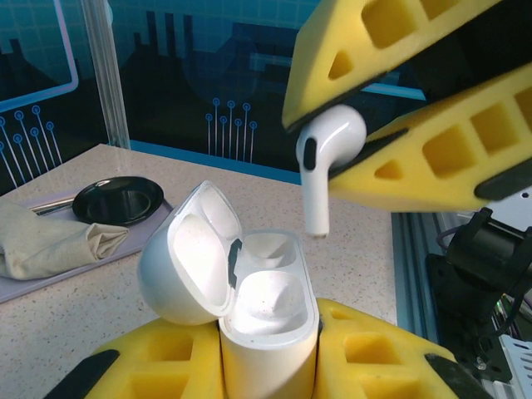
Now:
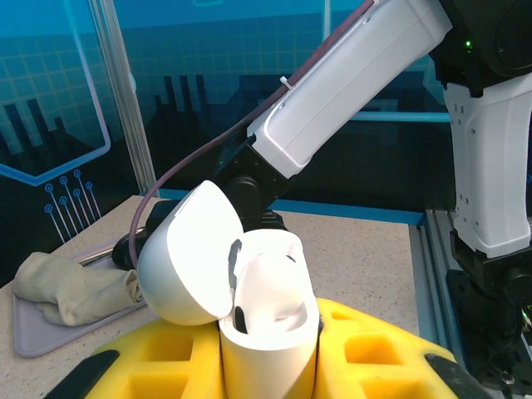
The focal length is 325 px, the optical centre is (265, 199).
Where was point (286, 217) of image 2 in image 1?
[267, 184]
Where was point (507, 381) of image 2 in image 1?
[479, 367]
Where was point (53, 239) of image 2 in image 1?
[4, 182]
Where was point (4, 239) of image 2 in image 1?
out of view
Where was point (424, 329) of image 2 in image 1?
[400, 310]
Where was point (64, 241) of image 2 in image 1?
[16, 185]
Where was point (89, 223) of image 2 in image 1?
[47, 168]
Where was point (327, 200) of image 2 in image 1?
hidden
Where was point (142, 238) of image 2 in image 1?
[109, 190]
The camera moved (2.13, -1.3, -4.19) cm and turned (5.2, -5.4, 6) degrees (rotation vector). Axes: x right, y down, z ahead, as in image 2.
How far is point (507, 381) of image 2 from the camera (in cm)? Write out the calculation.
Same point in image 1: (479, 367)
Lens distortion: small
With the camera's turn undone = (479, 367) rotated by (-5.2, 5.4, -6) degrees = (560, 392)
Parallax in x = 560 − 507 = 53 px
Pixels from centre = 560 − 265 = 295 px
Depth = (focal length × move right − pixels from centre × move ahead) / parallax = (325 × 2.13 − 295 × (-4.19)) / 53 = (692.25 − (-1236.05)) / 53 = 1928.3 / 53 = 36.4 cm
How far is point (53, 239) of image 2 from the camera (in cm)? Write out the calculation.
Same point in image 1: (4, 182)
Lens distortion: small
With the camera's turn undone = (4, 182) rotated by (-5.2, 5.4, -6) degrees = (51, 236)
Parallax in y = 236 − 239 = -3 px, too small to triangulate
Depth ≈ 67.9 cm
